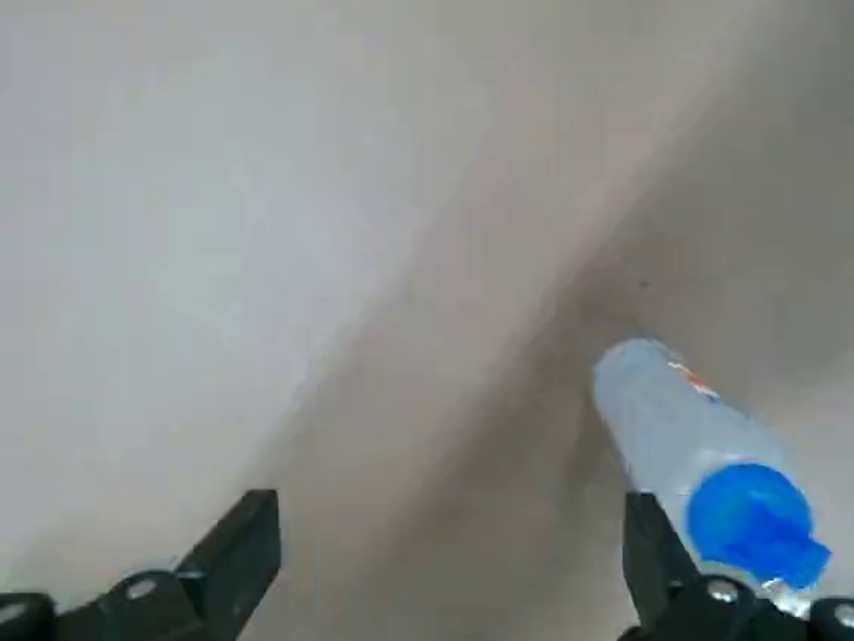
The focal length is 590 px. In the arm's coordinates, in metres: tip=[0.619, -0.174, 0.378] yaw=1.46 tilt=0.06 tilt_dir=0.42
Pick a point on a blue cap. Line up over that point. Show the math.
Blue cap: at (747, 517)
Going straight down, the gripper lands at: (471, 293)
Gap right in the image ≈ 0.137 m
Gap up in the image ≈ -0.073 m
Image right, in the arm's axes = (cos(yaw), sin(yaw)) = (cos(1.46), sin(1.46)) = (0.111, 0.994)
Image up, in the arm's axes = (-sin(yaw), cos(yaw)) = (-0.994, 0.111)
Move = gap right · image right + gap up · image up = 0.137 · (0.111, 0.994) + (-0.073) · (-0.994, 0.111) = (0.088, 0.128) m
New position = tip + move = (0.619, -0.174) + (0.088, 0.128) = (0.707, -0.046) m
Distance to move = √(0.088² + 0.128²) = 0.155 m
Already lined up (within 0.02 m)? 0.155 ≥ 0.02, so no
